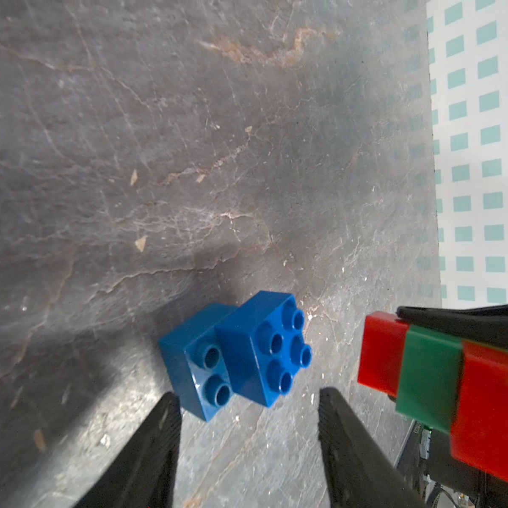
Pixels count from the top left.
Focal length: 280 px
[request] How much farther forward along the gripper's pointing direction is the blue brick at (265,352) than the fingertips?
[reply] 0.8 inches
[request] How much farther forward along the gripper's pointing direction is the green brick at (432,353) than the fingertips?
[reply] 0.9 inches
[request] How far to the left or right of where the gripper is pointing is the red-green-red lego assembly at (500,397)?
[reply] 3.5 inches right
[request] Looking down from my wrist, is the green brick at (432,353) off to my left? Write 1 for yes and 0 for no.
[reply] 0
